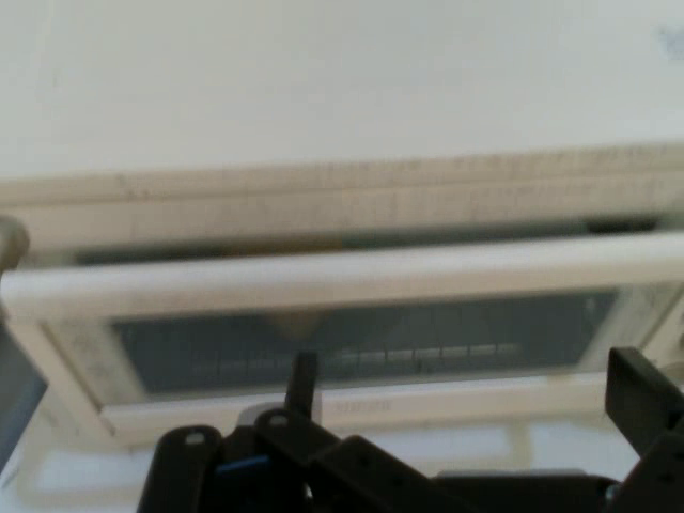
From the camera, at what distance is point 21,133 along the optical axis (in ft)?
1.08

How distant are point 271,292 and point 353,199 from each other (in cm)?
6.9

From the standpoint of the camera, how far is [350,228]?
13.83 inches

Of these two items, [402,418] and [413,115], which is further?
[402,418]

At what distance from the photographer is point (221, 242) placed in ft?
1.16

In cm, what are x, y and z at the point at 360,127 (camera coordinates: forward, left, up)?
(32.9, -0.9, 6.5)

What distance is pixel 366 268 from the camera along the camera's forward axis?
310 mm

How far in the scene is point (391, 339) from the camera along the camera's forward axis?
41.6 centimetres

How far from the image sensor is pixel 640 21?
376mm

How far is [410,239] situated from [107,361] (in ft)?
0.68

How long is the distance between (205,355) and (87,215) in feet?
0.41

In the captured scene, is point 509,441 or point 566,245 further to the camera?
point 509,441

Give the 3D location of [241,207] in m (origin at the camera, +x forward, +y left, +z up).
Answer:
(0.335, 0.053, 0.025)

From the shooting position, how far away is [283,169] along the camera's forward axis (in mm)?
318

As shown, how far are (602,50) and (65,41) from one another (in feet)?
0.99

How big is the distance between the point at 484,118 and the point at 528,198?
0.05 m

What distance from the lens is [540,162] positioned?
324mm

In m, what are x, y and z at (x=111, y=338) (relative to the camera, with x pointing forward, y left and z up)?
(0.387, 0.137, -0.049)

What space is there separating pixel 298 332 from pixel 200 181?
0.413 ft

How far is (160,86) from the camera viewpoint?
35.0 cm

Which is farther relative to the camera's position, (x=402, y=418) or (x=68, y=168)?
(x=402, y=418)
